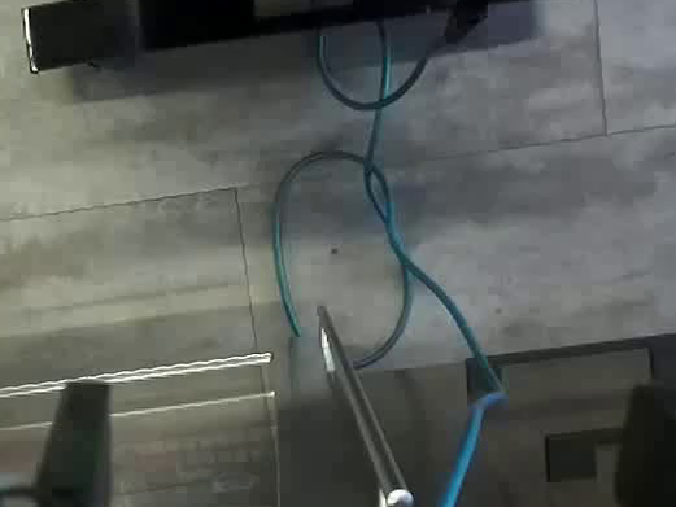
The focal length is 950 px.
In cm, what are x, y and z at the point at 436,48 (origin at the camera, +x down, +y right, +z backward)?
(-25.3, 11.7, -124.0)

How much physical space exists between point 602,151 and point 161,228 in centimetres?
56.4

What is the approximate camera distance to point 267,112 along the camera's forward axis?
123.6 cm

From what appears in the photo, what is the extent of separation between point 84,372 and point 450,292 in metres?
0.50

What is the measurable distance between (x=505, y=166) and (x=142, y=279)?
1.599 feet

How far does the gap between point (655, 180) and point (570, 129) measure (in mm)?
125

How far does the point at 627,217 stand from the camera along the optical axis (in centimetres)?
127.9

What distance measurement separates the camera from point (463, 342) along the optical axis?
1282 millimetres

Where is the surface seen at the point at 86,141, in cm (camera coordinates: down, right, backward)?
(-14.7, -32.9, -122.5)

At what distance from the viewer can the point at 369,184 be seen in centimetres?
125.4

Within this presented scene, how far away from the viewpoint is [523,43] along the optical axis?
4.091ft

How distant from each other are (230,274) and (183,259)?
0.07 m

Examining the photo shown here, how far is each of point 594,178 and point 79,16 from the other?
666 millimetres

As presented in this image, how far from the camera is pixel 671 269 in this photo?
1289mm

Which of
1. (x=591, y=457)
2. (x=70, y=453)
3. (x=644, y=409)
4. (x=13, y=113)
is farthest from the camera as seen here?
(x=13, y=113)

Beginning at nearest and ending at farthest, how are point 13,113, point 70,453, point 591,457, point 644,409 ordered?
point 70,453, point 644,409, point 591,457, point 13,113

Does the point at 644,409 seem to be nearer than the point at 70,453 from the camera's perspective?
No

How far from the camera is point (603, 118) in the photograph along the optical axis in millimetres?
1264

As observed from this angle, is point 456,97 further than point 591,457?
Yes

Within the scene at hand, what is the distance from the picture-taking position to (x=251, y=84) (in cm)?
123.1

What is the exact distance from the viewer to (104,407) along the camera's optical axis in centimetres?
14.2

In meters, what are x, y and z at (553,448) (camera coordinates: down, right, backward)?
(0.156, 0.168, -0.786)

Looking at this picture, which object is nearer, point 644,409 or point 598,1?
point 644,409
